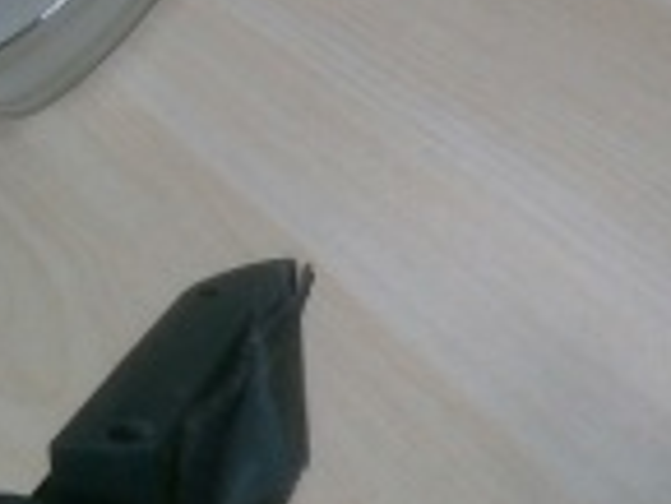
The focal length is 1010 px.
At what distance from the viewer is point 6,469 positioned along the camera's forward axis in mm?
181

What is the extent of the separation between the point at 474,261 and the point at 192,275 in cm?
5.4

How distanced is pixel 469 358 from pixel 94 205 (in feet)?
0.292

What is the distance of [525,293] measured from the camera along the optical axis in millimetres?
161

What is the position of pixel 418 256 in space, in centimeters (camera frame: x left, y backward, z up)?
(-1.5, -17.3, -0.1)

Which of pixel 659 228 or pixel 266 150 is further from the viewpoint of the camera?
pixel 266 150

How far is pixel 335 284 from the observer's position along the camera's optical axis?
0.177 metres

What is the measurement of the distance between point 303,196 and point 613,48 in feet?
0.211

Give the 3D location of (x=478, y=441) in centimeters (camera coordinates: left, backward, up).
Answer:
(-2.2, -15.0, -2.9)

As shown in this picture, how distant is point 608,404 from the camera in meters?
0.145

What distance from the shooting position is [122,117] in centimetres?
22.1

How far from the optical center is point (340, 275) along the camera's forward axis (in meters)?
0.178

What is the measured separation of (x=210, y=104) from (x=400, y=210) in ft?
0.180

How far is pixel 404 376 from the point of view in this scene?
161mm

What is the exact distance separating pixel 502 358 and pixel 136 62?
11.7 cm

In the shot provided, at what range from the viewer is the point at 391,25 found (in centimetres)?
20.8

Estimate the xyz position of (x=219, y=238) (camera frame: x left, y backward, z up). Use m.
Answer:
(0.020, -0.192, 0.003)

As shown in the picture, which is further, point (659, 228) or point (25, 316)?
point (25, 316)

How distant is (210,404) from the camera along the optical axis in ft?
0.252

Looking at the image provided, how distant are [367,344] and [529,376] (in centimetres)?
2.9
